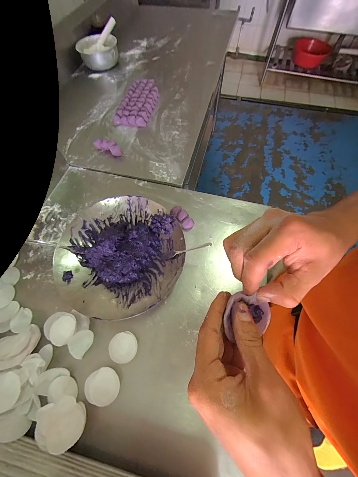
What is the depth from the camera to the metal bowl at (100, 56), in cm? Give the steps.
Edge pixels: (75, 49), (118, 49)
True span across the line of sight ≈ 20.7 cm
Span in pixels = 118 - 75 = 43 px
Focal length ≈ 190 px
Distance = focal length * true span / span in pixels = 190 * 20.7 / 43 = 91.5 cm
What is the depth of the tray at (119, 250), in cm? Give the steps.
Edge pixels: (52, 258), (184, 258)
True span across the line of sight ≈ 34.0 cm
Span in pixels = 184 - 52 = 132 px
Distance = focal length * true span / span in pixels = 190 * 34.0 / 132 = 48.9 cm
